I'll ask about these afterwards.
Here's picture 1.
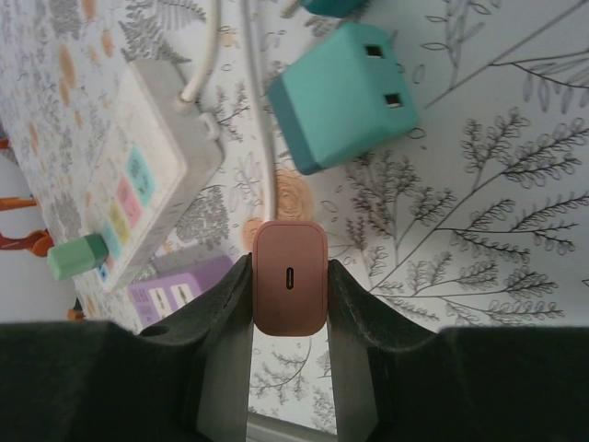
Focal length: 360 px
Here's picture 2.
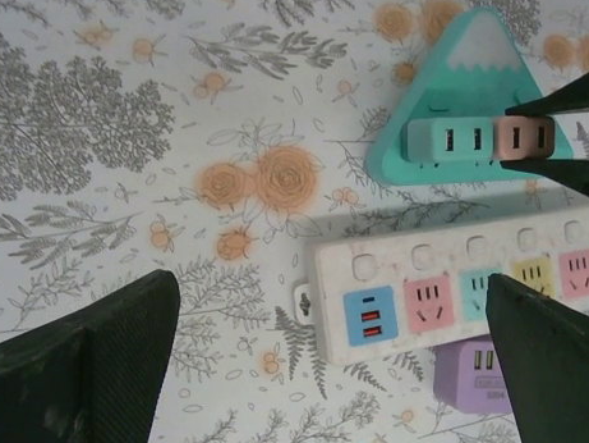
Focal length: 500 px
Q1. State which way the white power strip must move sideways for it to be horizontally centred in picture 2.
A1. left

